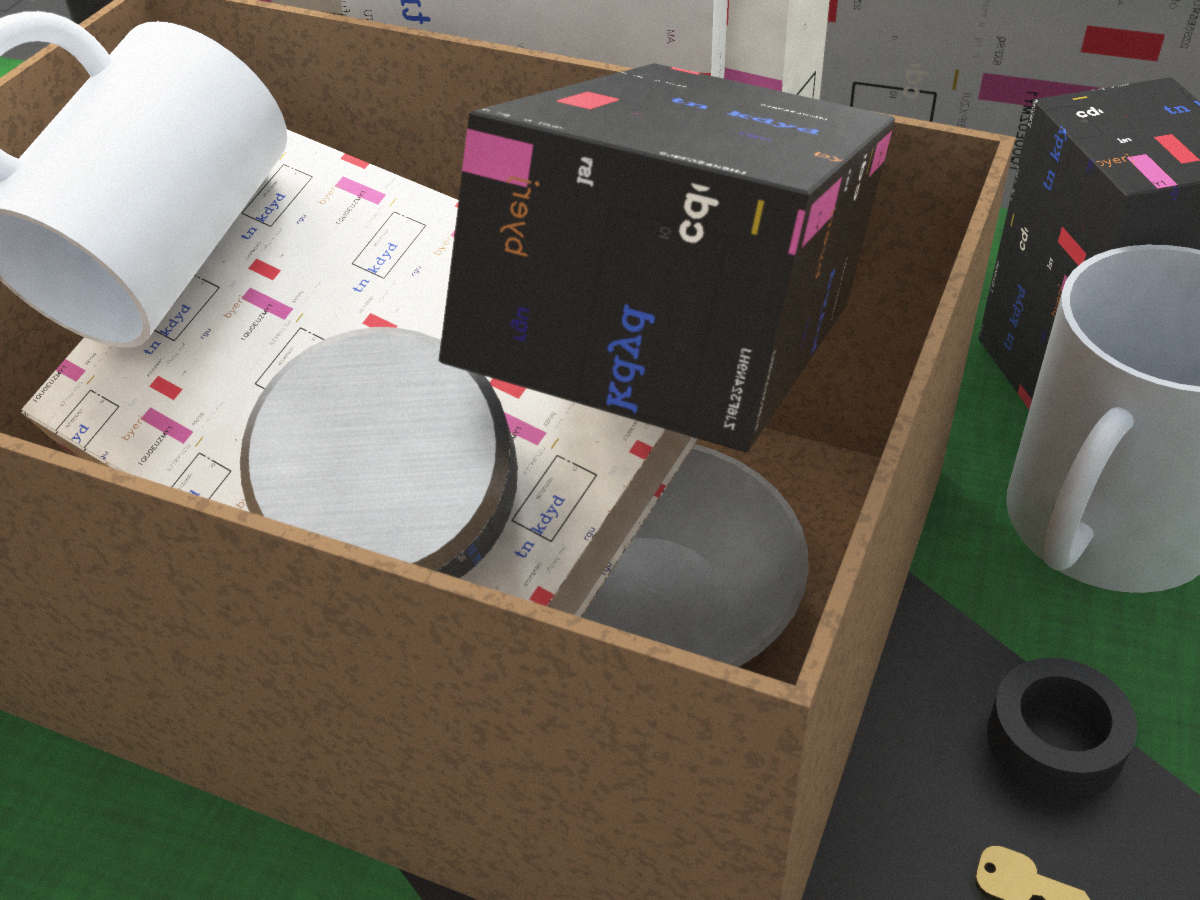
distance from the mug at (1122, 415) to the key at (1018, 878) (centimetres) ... 16.7
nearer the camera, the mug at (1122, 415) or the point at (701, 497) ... mug at (1122, 415)
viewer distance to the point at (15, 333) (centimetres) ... 55.3
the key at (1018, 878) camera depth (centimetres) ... 44.2
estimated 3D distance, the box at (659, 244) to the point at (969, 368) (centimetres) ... 34.3
